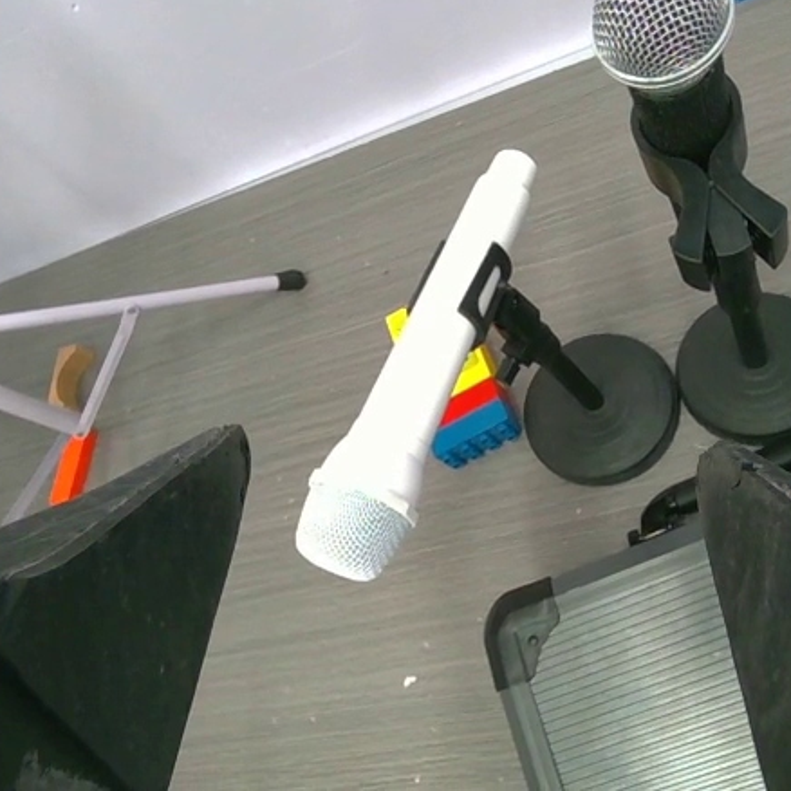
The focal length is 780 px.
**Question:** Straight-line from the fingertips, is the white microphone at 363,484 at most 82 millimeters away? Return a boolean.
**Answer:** false

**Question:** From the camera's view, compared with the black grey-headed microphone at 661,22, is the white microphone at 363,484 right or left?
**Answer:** left

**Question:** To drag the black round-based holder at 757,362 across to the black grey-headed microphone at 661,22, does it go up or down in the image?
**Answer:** up

